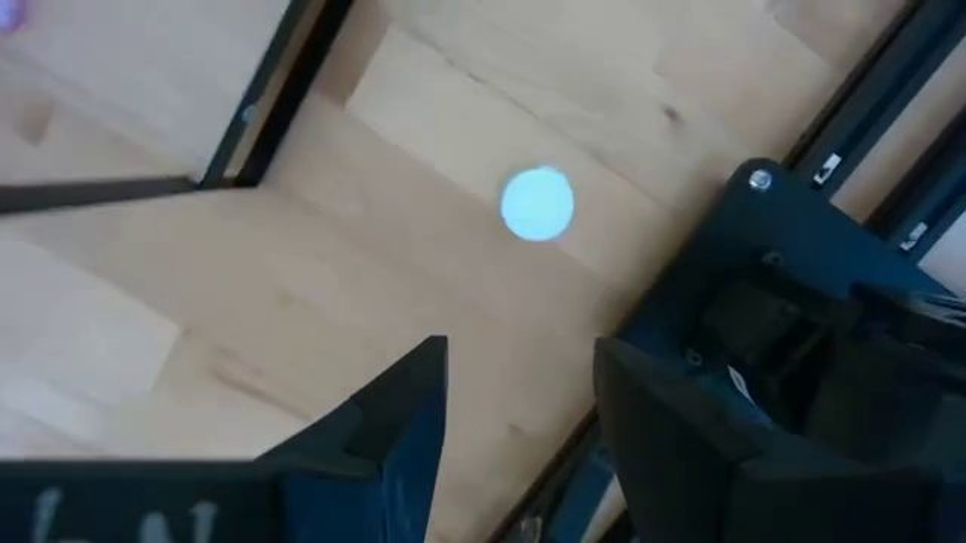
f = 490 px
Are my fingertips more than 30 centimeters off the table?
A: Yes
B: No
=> B: No
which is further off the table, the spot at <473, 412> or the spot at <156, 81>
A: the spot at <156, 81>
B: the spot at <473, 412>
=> A: the spot at <156, 81>
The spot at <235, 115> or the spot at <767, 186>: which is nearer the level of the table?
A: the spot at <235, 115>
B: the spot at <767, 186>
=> B: the spot at <767, 186>
